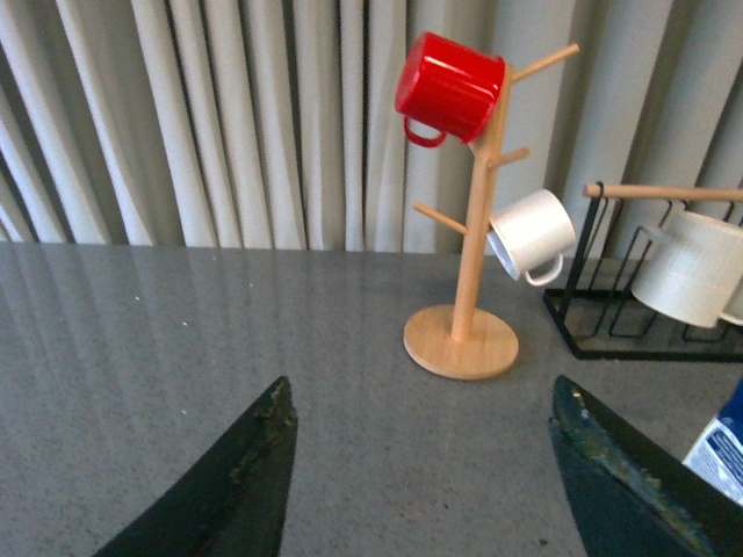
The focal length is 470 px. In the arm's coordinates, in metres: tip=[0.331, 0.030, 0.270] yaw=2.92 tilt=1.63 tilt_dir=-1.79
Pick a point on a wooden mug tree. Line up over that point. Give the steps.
Wooden mug tree: at (464, 232)
Going straight down, the gripper lands: below the image
Gap right in the image ~ 0.085 m
Gap up in the image ~ 0.344 m
Image right, in the arm's axes = (cos(yaw), sin(yaw)) = (cos(2.92), sin(2.92)) = (-0.976, 0.220)
Image up, in the arm's axes = (-sin(yaw), cos(yaw)) = (-0.220, -0.976)
Move = gap right * image right + gap up * image up = 0.085 * (-0.976, 0.220) + 0.344 * (-0.220, -0.976) = (-0.159, -0.317) m
Target = tip + move = (0.331, 0.030) + (-0.159, -0.317) = (0.172, -0.287) m
Length of the move = sqrt((-0.159)**2 + (-0.317)**2) = 0.355 m
Lined up before moving (within 0.02 m)? 0.355 >= 0.02, so no
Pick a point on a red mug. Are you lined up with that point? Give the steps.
Red mug: at (452, 87)
Going straight down, the gripper lands: below the image
Gap right in the image ~ 0.052 m
Gap up in the image ~ 0.309 m
Image right, in the arm's axes = (cos(yaw), sin(yaw)) = (cos(2.92), sin(2.92)) = (-0.976, 0.220)
Image up, in the arm's axes = (-sin(yaw), cos(yaw)) = (-0.220, -0.976)
Move = gap right * image right + gap up * image up = 0.052 * (-0.976, 0.220) + 0.309 * (-0.220, -0.976) = (-0.119, -0.290) m
Target = tip + move = (0.331, 0.030) + (-0.119, -0.290) = (0.212, -0.260) m
Length of the move = sqrt((-0.119)**2 + (-0.290)**2) = 0.313 m
Lined up (within 0.02 m)? 0.313 >= 0.02, so no
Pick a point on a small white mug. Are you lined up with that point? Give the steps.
Small white mug: at (533, 236)
Going straight down, the gripper lands: below the image
Gap right in the image ~ 0.148 m
Gap up in the image ~ 0.333 m
Image right, in the arm's axes = (cos(yaw), sin(yaw)) = (cos(2.92), sin(2.92)) = (-0.976, 0.220)
Image up, in the arm's axes = (-sin(yaw), cos(yaw)) = (-0.220, -0.976)
Move = gap right * image right + gap up * image up = 0.148 * (-0.976, 0.220) + 0.333 * (-0.220, -0.976) = (-0.218, -0.292) m
Target = tip + move = (0.331, 0.030) + (-0.218, -0.292) = (0.113, -0.262) m
Length of the move = sqrt((-0.218)**2 + (-0.292)**2) = 0.364 m
Lined up (within 0.02 m)? 0.364 >= 0.02, so no
